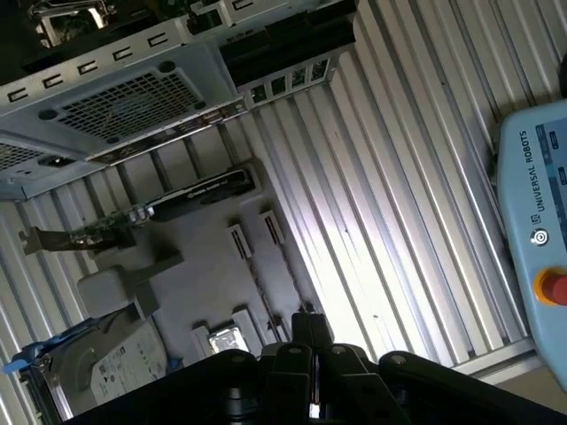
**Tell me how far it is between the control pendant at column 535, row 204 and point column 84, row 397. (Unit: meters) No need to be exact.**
Just about 0.41 m.

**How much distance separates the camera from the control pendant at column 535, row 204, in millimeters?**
331 mm or so.

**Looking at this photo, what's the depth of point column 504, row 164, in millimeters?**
About 336 mm.

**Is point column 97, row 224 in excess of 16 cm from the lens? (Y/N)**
Y

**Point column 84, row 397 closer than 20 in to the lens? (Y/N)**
Y

